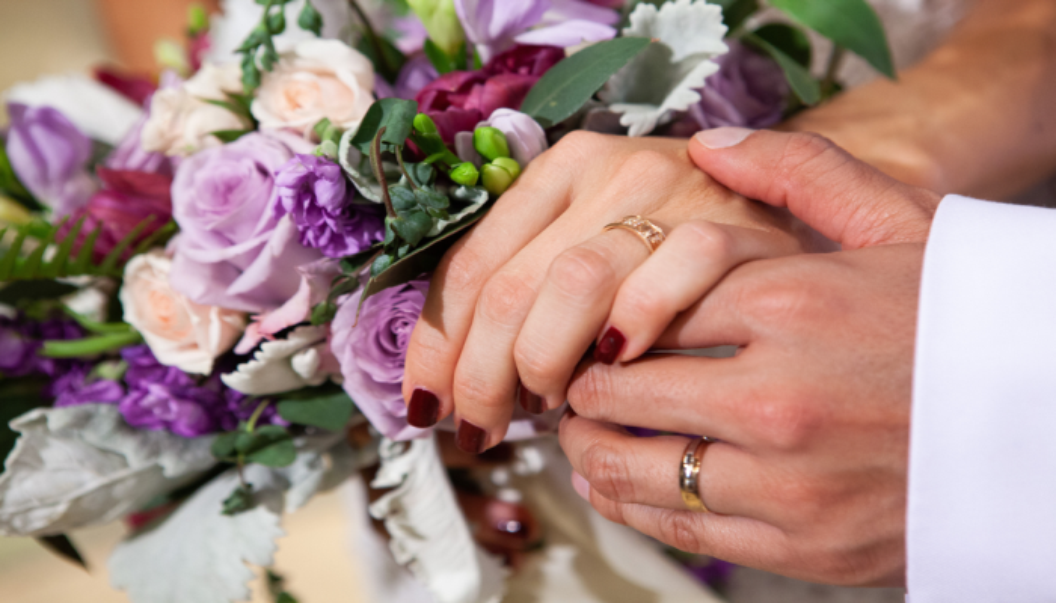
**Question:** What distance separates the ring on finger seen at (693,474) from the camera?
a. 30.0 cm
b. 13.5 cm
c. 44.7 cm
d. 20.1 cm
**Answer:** d

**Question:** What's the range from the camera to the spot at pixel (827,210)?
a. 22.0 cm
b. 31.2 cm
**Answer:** a

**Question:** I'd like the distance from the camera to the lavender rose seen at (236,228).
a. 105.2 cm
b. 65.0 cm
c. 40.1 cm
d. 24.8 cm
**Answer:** d

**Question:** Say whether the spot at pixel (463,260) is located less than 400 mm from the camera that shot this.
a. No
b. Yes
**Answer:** b

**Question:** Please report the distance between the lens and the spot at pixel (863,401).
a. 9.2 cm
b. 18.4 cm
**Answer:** b

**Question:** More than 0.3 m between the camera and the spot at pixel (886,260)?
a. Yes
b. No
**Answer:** b

